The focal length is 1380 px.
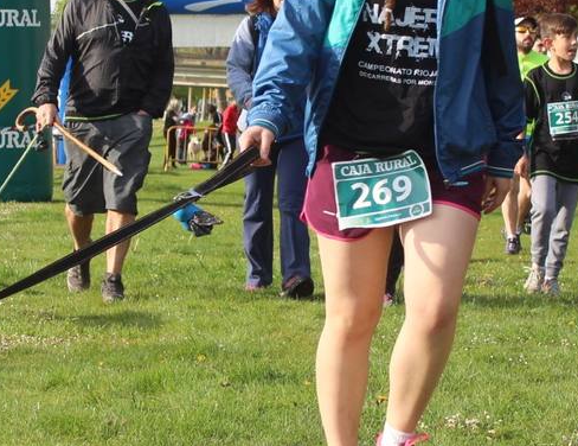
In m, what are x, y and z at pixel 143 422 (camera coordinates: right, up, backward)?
(-0.61, -0.83, -5.80)

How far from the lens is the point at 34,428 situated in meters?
5.72

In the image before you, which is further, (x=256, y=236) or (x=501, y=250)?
(x=501, y=250)

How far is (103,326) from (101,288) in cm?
135

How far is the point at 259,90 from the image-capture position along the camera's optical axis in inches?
173

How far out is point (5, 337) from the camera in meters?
7.74

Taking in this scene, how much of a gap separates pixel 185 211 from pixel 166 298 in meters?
4.45

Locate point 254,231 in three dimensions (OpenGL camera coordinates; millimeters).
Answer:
(-245, -61, -9630)

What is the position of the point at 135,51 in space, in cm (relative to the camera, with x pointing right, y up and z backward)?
(-100, 112, -895)

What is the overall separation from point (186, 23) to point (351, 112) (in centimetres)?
2232

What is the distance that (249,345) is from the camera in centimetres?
749

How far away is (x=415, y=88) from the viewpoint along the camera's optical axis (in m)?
4.47

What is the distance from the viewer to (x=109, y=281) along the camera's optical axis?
356 inches

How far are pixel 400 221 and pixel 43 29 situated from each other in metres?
12.2

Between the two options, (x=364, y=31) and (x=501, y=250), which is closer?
(x=364, y=31)

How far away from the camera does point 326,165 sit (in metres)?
4.57

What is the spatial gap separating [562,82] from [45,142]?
7.21 metres

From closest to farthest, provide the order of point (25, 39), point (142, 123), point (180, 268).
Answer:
point (142, 123), point (180, 268), point (25, 39)

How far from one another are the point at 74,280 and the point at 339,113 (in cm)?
525

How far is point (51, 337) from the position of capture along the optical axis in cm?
776

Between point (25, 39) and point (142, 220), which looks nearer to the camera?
point (142, 220)

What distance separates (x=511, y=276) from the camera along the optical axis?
10.7m

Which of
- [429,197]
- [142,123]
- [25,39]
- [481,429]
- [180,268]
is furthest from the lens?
[25,39]
